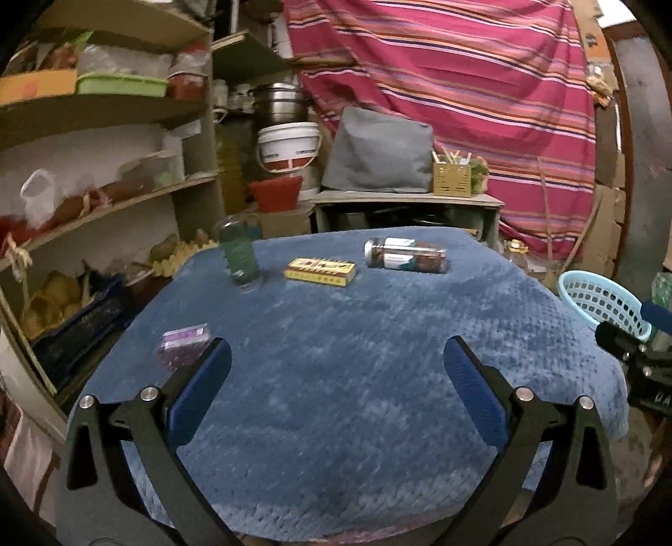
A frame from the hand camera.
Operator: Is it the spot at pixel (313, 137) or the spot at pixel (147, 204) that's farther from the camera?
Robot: The spot at pixel (313, 137).
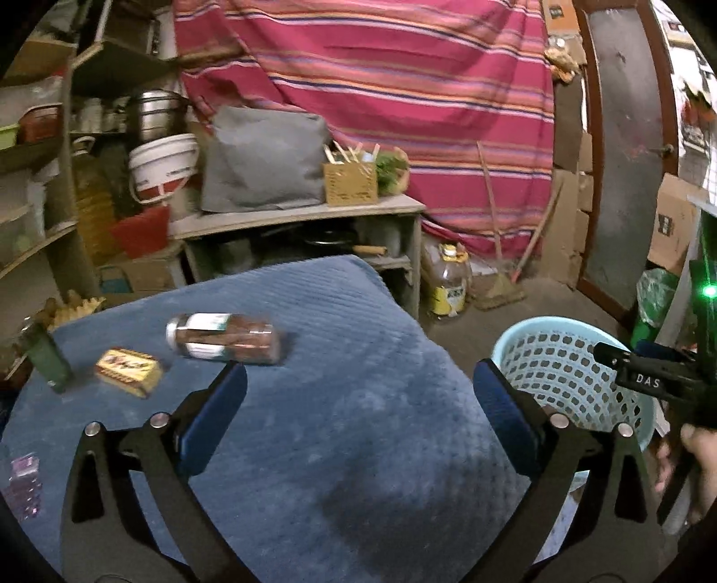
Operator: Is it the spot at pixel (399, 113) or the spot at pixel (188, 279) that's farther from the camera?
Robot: The spot at pixel (399, 113).
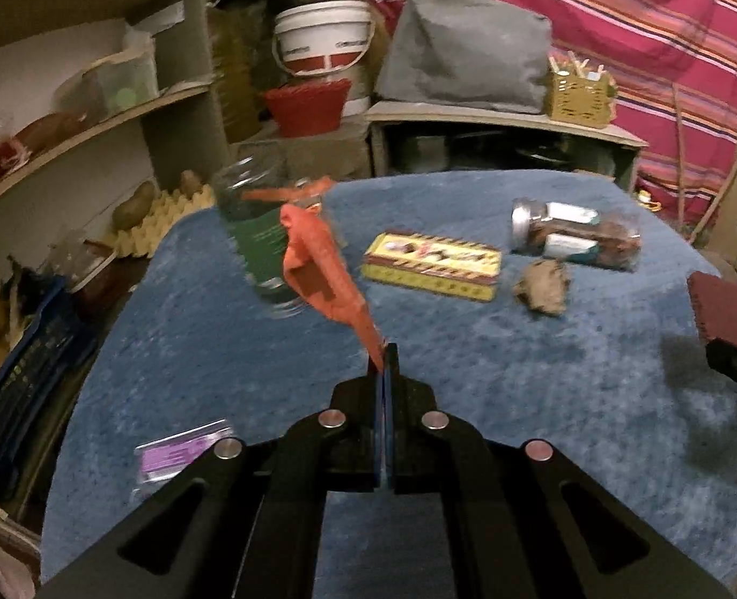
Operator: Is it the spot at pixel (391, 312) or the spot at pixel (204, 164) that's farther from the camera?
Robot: The spot at pixel (204, 164).
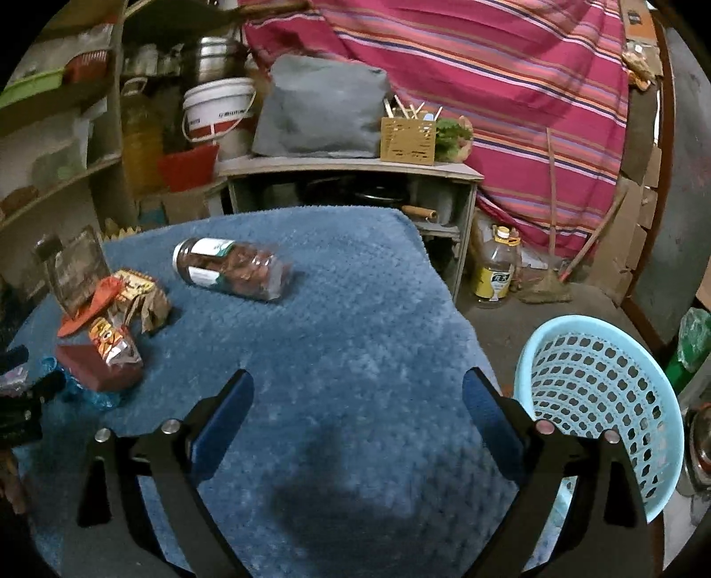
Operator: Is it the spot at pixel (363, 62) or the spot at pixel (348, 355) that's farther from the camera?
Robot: The spot at pixel (363, 62).
